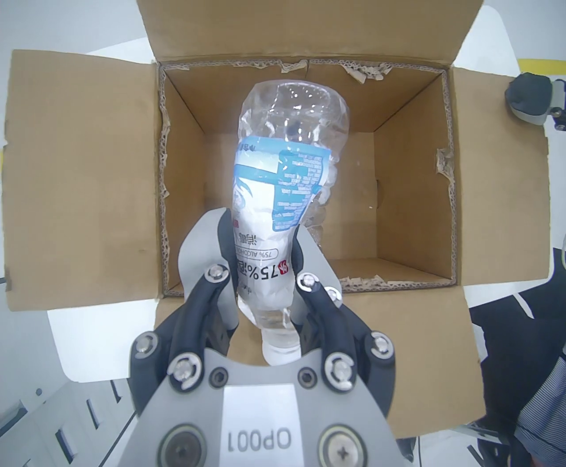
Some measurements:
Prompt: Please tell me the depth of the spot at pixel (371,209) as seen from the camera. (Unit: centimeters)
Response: 36 cm

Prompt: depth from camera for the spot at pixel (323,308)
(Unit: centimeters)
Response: 8 cm

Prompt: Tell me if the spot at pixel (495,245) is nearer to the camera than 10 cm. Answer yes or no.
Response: no

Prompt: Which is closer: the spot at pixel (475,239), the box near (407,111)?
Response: the spot at pixel (475,239)

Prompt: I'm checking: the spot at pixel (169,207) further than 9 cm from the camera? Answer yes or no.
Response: yes

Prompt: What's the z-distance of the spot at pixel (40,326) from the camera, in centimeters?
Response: 59 cm

